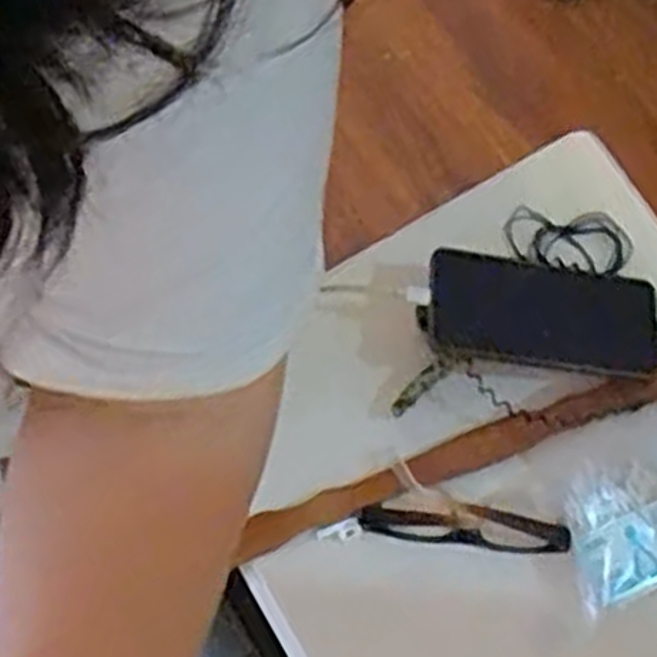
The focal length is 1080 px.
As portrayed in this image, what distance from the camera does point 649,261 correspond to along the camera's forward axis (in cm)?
75.5

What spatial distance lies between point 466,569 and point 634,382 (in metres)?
0.172

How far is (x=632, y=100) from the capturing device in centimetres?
140.9

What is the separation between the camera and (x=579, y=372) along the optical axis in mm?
721

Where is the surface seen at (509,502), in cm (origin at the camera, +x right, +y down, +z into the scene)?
(11.9, 11.5, 70.4)

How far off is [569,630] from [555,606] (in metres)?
0.019

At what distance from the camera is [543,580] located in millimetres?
730

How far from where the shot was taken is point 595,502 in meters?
0.692

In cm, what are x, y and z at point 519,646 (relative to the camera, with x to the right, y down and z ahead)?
(13.0, 21.6, 72.1)

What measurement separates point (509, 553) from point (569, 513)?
6.1 centimetres

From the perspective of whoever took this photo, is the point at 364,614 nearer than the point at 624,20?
Yes

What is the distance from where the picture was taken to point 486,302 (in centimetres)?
74.4

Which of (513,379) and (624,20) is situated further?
(624,20)

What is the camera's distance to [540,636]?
0.724 meters

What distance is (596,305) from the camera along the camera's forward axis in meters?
0.751

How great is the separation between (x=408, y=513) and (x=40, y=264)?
55.1cm

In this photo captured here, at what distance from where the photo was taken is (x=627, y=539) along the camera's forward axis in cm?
67.8

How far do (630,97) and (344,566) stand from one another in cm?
90.9

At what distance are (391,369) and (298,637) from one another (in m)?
0.190

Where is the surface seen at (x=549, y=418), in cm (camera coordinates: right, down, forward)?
(14.7, 6.0, 71.1)

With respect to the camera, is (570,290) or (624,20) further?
(624,20)
